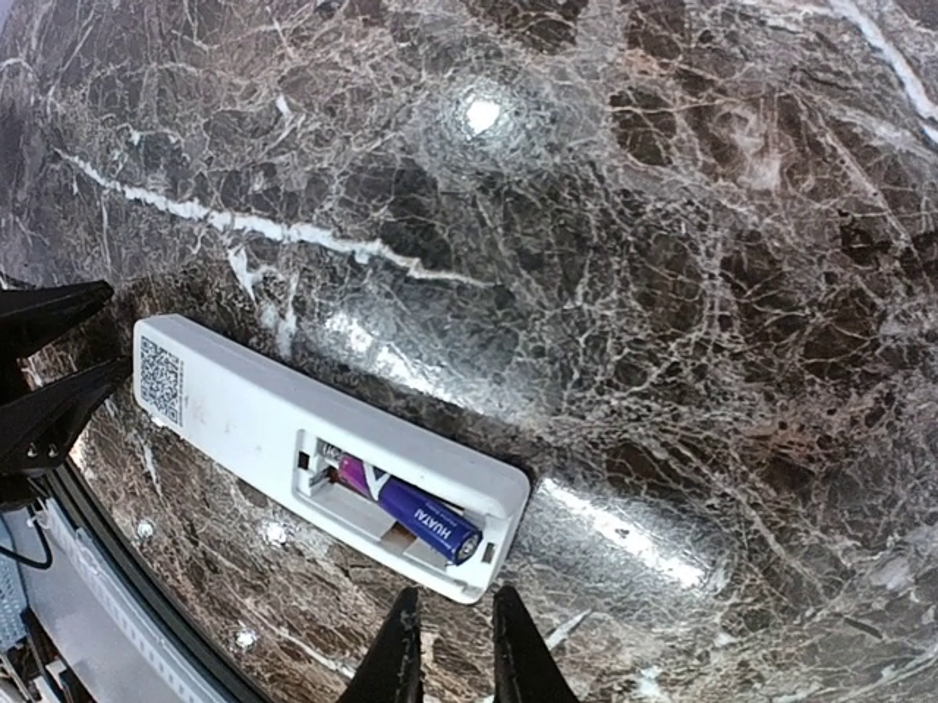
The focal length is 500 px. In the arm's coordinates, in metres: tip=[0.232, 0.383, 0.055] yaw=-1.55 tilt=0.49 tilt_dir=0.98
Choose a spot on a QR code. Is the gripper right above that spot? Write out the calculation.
QR code: at (161, 366)
Going straight down, the gripper lands at: (498, 550)
Error right in the picture ≈ -0.121 m
Error up in the picture ≈ 0.037 m
Picture right, in the arm's axes = (cos(yaw), sin(yaw)) = (cos(-1.55), sin(-1.55)) = (0.021, -1.000)
Picture up, in the arm's axes = (-sin(yaw), cos(yaw)) = (1.000, 0.021)
Move = error right × picture right + error up × picture up = -0.121 × (0.021, -1.000) + 0.037 × (1.000, 0.021) = (0.034, 0.122) m
Goal = tip + move = (0.232, 0.383) + (0.034, 0.122) = (0.266, 0.505) m
Distance to move = √(0.034² + 0.122²) = 0.127 m
Lined up (within 0.02 m)? 0.127 ≥ 0.02, so no
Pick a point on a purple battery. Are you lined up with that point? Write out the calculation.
Purple battery: at (418, 511)
Going straight down, the gripper lands at: (498, 550)
Error right in the picture ≈ -0.018 m
Error up in the picture ≈ 0.010 m
Picture right, in the arm's axes = (cos(yaw), sin(yaw)) = (cos(-1.55), sin(-1.55)) = (0.021, -1.000)
Picture up, in the arm's axes = (-sin(yaw), cos(yaw)) = (1.000, 0.021)
Move = error right × picture right + error up × picture up = -0.018 × (0.021, -1.000) + 0.010 × (1.000, 0.021) = (0.010, 0.018) m
Goal = tip + move = (0.232, 0.383) + (0.010, 0.018) = (0.242, 0.401) m
Distance to move = √(0.010² + 0.018²) = 0.021 m
Lined up (within 0.02 m)? 0.021 ≥ 0.02, so no
